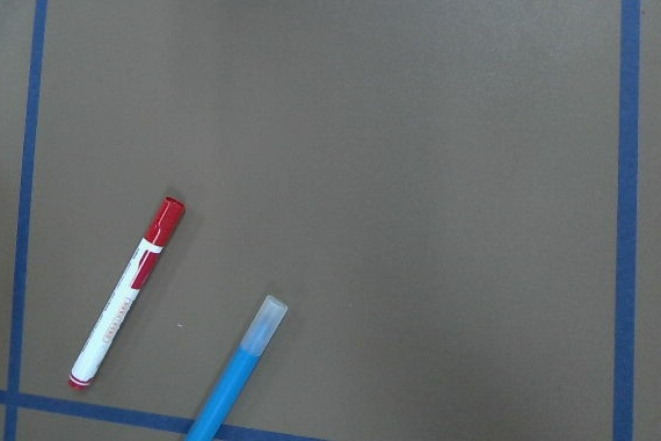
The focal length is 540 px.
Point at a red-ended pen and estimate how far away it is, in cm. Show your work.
Position in the image: (169, 214)
Edge pixels: (74, 386), (177, 199)
Size in pixels = sqrt((177 - 74)^2 + (386 - 199)^2) = 213 px
Actual size: about 14.4 cm
Depth = focal length * actual size / size in pixels = 540 * 14.4 / 213 = 36.5 cm
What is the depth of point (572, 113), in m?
0.315
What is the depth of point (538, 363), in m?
0.309
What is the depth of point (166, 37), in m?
0.379
